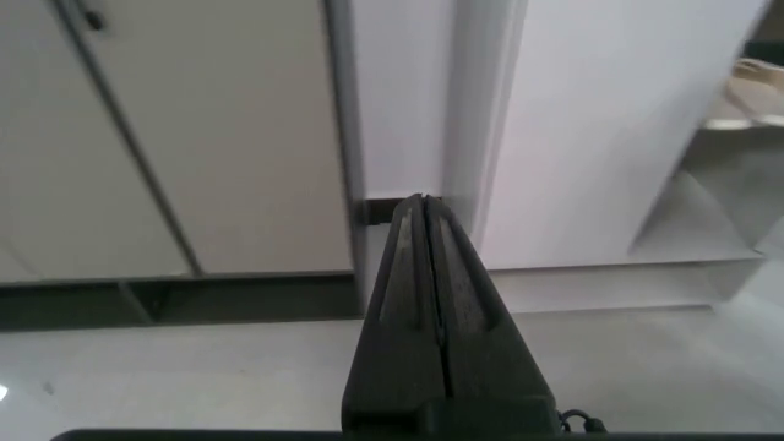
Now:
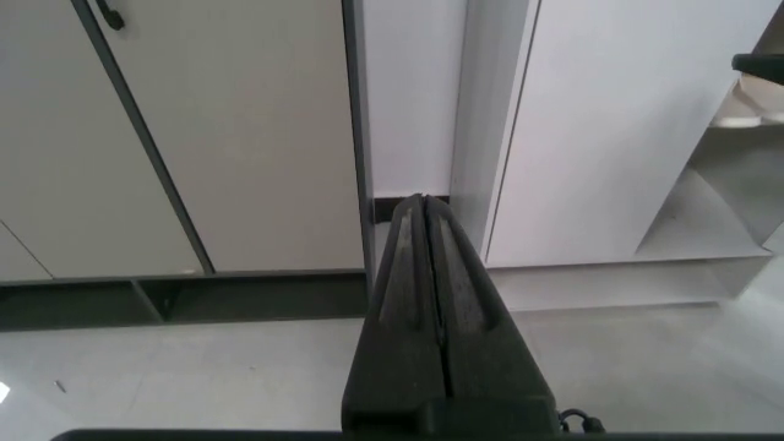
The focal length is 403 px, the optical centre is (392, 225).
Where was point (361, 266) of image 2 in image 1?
[351, 268]
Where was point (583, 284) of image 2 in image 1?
[576, 287]
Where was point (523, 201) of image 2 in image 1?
[513, 203]
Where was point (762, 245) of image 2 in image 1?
[754, 248]
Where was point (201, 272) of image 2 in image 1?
[190, 274]
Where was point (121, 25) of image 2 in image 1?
[100, 25]
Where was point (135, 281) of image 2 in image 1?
[123, 283]
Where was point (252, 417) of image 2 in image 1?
[241, 420]
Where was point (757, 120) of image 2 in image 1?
[747, 122]
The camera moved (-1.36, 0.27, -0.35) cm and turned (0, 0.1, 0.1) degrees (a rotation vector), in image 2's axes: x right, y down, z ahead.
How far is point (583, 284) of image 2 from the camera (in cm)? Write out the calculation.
In image 1: (576, 287)
Lens distortion: small
Corrected for the turn = (576, 287) rotated by (0, -0.1, -0.1) degrees = (575, 287)
Disparity in x = 575 − 583 = -8 px, too small to triangulate
Estimated depth ≈ 62.4 cm
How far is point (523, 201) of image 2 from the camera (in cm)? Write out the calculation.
In image 1: (513, 203)
Lens distortion: small
Corrected for the turn = (513, 203) rotated by (0, -0.1, -0.1) degrees = (512, 203)
Disparity in x = 512 − 523 = -11 px
Pixels from centre = 512 − 392 = 120 px
Depth = (focal length × move right − pixels from centre × move ahead) / disparity = (403 × (-1.36) − 120 × (-0.35)) / (-11) = (-548.08 − (-42)) / (-11) = -506.08 / (-11) = 46.0 cm
